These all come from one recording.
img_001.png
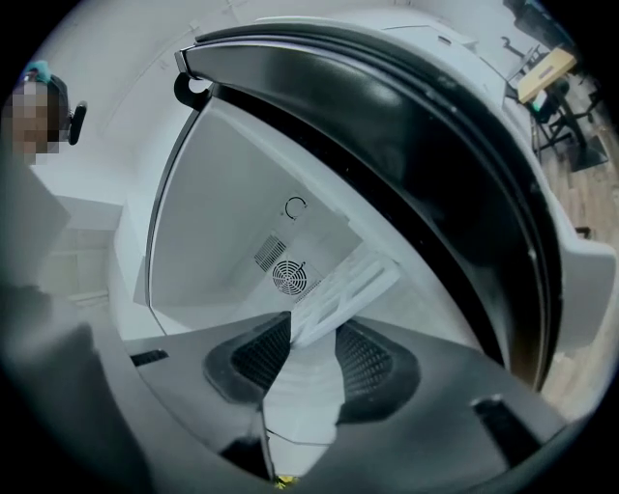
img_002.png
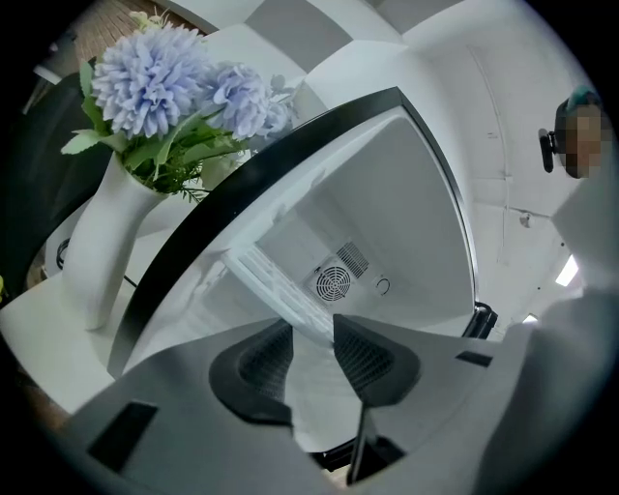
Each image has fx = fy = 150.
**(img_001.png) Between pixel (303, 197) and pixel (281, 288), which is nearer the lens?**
pixel (303, 197)

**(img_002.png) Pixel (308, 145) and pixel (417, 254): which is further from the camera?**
pixel (417, 254)

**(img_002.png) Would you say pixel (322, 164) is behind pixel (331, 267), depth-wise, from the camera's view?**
no

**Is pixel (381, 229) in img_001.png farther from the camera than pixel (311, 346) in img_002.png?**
no

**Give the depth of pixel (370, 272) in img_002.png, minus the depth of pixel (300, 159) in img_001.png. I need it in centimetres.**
26.5 cm

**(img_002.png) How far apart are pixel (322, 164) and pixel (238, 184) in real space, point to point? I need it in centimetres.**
5.2 cm

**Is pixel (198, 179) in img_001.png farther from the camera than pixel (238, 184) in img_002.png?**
yes

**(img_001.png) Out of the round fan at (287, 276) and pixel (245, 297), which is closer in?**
the round fan at (287, 276)

